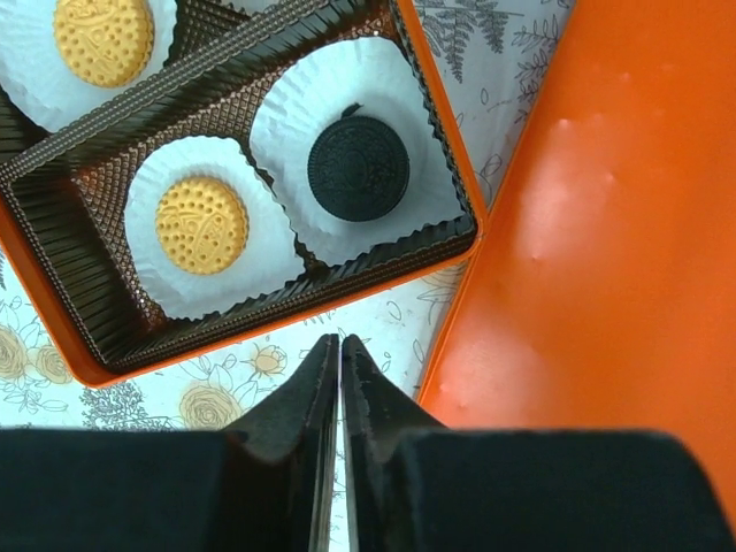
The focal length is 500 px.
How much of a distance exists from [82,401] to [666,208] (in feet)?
1.107

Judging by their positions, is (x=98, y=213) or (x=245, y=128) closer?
(x=245, y=128)

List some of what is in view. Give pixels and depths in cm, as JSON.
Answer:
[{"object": "black cookie", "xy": [359, 169], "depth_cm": 22.4}, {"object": "lid", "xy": [585, 276], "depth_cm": 23.1}]

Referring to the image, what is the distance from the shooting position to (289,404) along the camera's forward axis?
0.292 ft

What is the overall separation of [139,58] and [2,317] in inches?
7.47

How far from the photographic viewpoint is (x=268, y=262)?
0.250m

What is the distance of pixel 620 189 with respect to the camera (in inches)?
8.60

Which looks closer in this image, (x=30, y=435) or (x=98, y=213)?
(x=30, y=435)

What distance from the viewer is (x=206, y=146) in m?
0.233

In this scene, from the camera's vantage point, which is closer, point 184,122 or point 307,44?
point 307,44

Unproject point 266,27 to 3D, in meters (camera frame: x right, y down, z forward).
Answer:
(-0.040, -0.096, 0.191)

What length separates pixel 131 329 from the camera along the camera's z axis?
9.99 inches

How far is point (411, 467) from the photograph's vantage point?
3.4cm

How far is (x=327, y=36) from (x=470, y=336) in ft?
0.500

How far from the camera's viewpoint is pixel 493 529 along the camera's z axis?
30mm

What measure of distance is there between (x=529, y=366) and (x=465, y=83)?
13.6 cm

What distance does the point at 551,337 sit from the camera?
0.789 ft

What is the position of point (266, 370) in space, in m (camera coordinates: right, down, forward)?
(-0.057, 0.053, 0.274)
